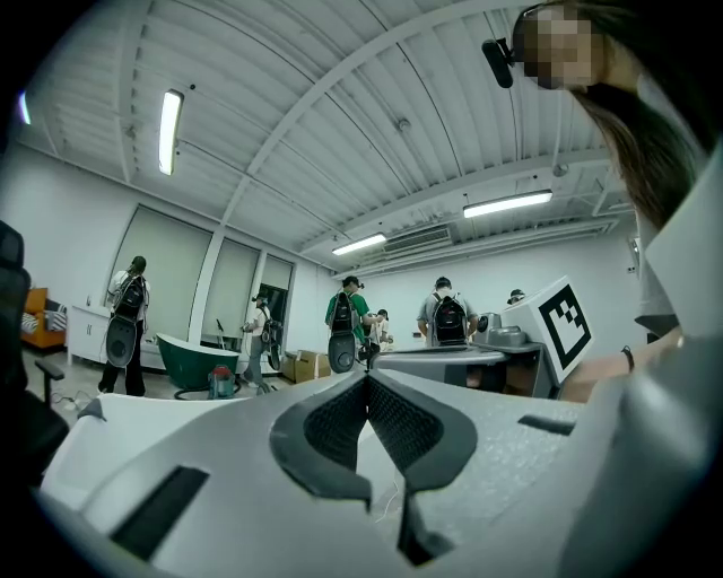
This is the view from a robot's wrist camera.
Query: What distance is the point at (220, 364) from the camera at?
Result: Around 1.95m.
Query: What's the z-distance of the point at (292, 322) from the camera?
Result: Approximately 3.66m.
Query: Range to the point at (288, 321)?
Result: The camera is 3.60m from the point at (288, 321).
